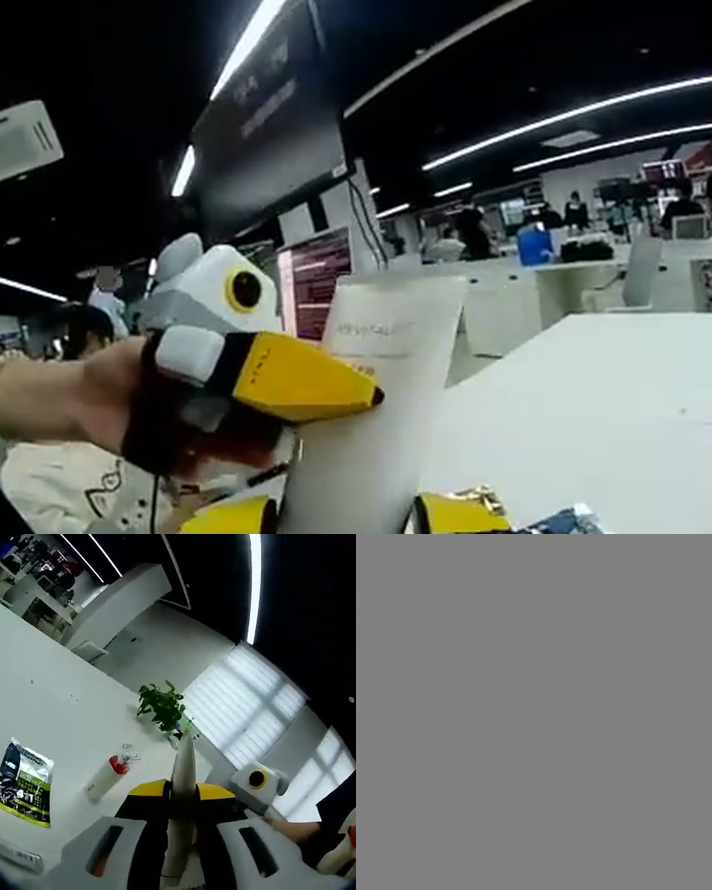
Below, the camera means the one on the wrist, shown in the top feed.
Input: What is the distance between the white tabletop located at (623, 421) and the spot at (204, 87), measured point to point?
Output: 315 cm.
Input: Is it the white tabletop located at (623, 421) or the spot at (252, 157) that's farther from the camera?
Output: The spot at (252, 157).
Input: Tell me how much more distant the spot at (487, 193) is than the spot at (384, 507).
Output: 574 cm.
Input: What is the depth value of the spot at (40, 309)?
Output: 430 cm.
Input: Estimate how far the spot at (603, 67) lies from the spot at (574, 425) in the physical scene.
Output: 449 cm.
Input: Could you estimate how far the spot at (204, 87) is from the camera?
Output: 260 cm.
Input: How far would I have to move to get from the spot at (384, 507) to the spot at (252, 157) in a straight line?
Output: 74 cm.
